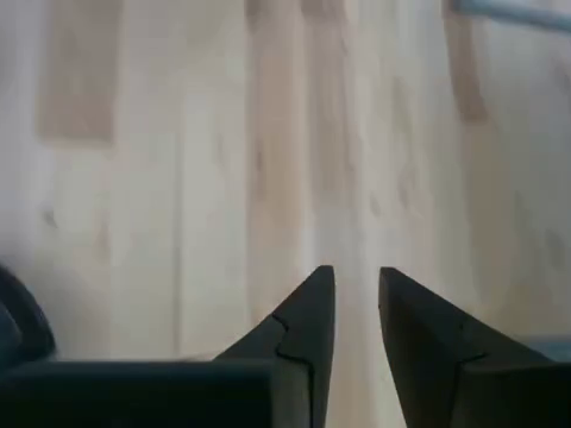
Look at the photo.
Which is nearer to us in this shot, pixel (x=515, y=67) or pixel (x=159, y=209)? pixel (x=159, y=209)
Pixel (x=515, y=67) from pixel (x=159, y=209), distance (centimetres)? 33.2 cm
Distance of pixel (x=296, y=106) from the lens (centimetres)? 29.6 cm
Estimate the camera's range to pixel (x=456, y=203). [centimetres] 30.2 cm
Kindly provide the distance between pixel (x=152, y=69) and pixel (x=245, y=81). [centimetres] 6.5 cm
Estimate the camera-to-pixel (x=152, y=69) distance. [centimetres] 28.4 cm
